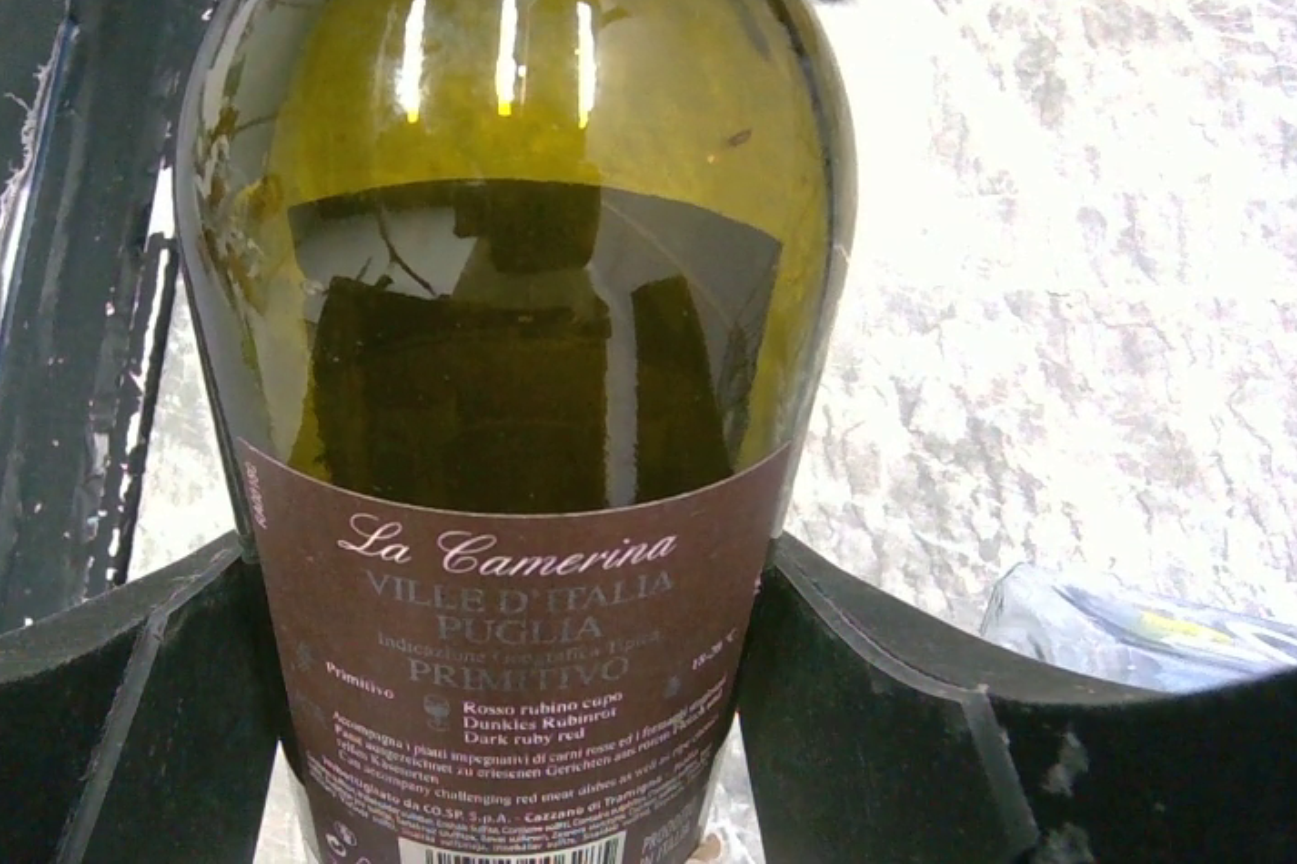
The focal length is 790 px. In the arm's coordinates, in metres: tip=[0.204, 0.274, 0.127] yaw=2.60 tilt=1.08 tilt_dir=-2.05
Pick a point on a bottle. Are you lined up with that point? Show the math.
Bottle: at (513, 182)
Where the gripper would land if lowered vertically: (516, 522)
Error right in the image ≈ 0.013 m
Error up in the image ≈ 0.019 m
Image right, in the arm's axes = (cos(yaw), sin(yaw)) = (cos(2.60), sin(2.60)) = (-0.857, 0.516)
Image up, in the arm's axes = (-sin(yaw), cos(yaw)) = (-0.516, -0.857)
Move = error right × image right + error up × image up = 0.013 × (-0.857, 0.516) + 0.019 × (-0.516, -0.857) = (-0.021, -0.010) m
Target = tip + move = (0.204, 0.274) + (-0.021, -0.010) = (0.183, 0.264) m
Length of the move = √((-0.021)² + (-0.010)²) = 0.023 m
Lined up (within 0.02 m)? 0.023 ≥ 0.02, so no
